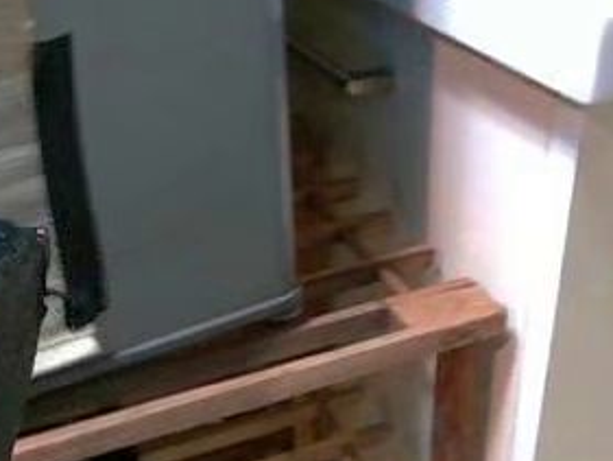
(1) Pick the nearer of the spot at [11, 16] and the drawer handle at pixel [341, 68].
Solution: The spot at [11, 16].
(2) The spot at [155, 368] and the spot at [426, 230]: which one is nearer to the camera?
Solution: The spot at [155, 368].
(3) I'd like the distance from the camera to the spot at [293, 341]. Answer in m.
Solution: 0.435 m.
(4) depth of the spot at [437, 156] relative to the spot at [568, 169], how much more
Answer in m.
Solution: 0.087 m.
